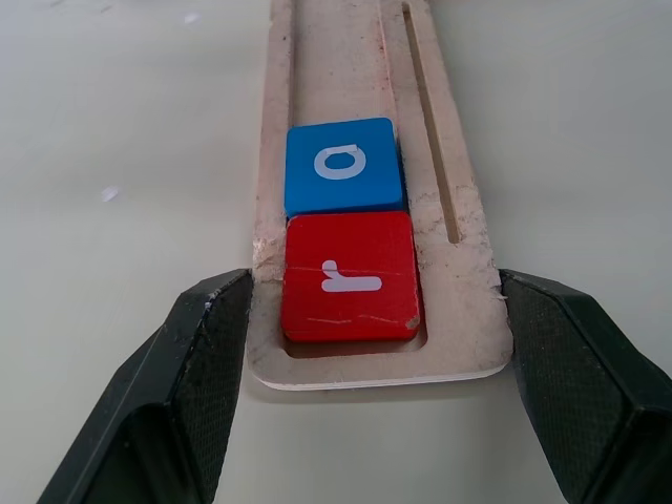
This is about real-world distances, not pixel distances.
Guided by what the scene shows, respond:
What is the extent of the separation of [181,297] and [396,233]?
0.051m

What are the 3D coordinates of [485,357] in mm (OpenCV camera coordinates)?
(33, 22, 92)

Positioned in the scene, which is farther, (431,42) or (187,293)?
(431,42)

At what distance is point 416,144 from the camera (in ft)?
0.390

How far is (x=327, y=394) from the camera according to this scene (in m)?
0.102

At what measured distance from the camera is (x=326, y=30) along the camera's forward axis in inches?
6.08

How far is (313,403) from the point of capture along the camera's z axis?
0.330ft

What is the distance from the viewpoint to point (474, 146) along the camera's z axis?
0.427ft

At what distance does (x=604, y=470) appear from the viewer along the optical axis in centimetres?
6.3

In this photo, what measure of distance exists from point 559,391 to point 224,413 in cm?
6.4

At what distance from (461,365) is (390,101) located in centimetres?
8.5

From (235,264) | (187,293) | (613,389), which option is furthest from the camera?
(235,264)

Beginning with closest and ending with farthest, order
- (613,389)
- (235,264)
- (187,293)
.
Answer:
1. (613,389)
2. (187,293)
3. (235,264)

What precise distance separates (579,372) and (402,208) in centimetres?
5.6

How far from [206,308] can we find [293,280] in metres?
0.023

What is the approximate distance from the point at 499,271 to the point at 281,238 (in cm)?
5.6

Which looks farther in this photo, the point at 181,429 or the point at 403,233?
the point at 403,233

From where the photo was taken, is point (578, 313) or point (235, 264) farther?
point (235, 264)

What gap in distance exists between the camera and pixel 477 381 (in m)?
0.100

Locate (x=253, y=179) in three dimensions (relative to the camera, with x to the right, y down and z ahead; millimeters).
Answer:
(-27, -25, 132)

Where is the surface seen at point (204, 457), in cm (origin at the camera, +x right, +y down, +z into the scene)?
(-2.3, 3.3, 6.9)

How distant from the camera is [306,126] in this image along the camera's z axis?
119 millimetres

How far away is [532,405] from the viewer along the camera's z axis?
84 mm
